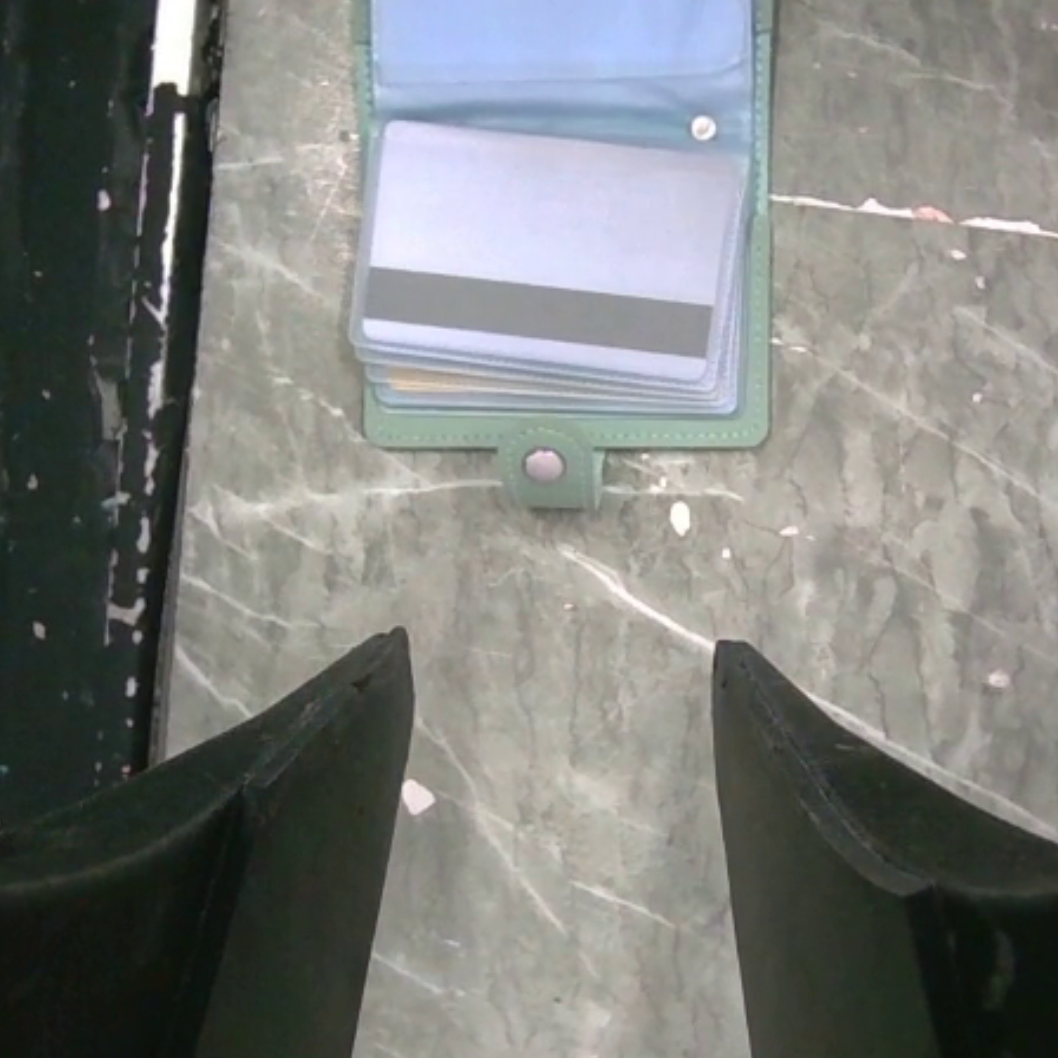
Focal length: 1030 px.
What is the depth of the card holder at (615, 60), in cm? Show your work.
Physical size ≈ 10.1 cm
Opposite edges: (363, 236), (769, 241)
Apparent size = √((769 - 363)² + (241 - 236)²) = 406 px
Depth = focal length · physical size / apparent size = 1030 · 10.1 / 406 = 25.6 cm
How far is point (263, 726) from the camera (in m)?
0.107
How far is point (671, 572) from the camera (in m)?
0.273
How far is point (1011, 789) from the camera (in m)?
0.275
